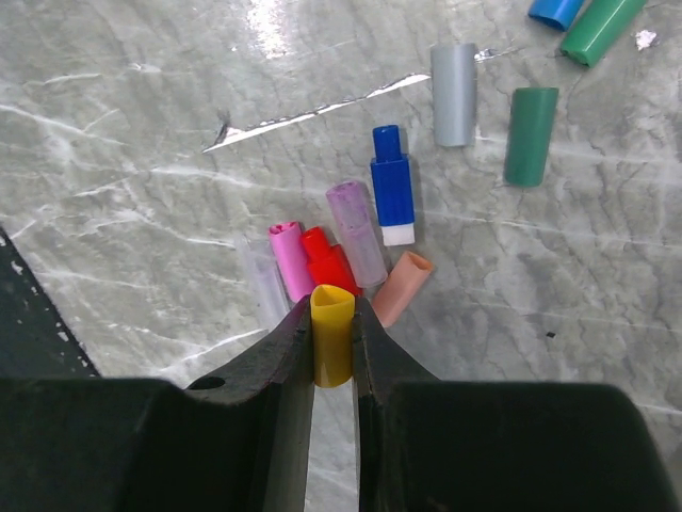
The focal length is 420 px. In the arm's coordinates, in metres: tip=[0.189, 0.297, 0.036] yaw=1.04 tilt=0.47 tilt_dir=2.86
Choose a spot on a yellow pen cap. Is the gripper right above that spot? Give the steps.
Yellow pen cap: at (331, 346)
Where the gripper would land: (339, 287)
Error right in the image: about 0.005 m
Error up in the image: about 0.004 m
Image right, in the arm's axes = (cos(yaw), sin(yaw)) = (cos(1.04), sin(1.04)) = (0.506, 0.862)
Image up, in the arm's axes = (-sin(yaw), cos(yaw)) = (-0.862, 0.506)
Move = error right * image right + error up * image up = 0.005 * (0.506, 0.862) + 0.004 * (-0.862, 0.506) = (-0.001, 0.006) m
Target = tip + move = (0.189, 0.297) + (-0.001, 0.006) = (0.188, 0.303) m
Length of the move = sqrt((-0.001)^2 + 0.006^2) = 0.006 m
Lined up (within 0.02 m)? 0.006 < 0.02, so yes
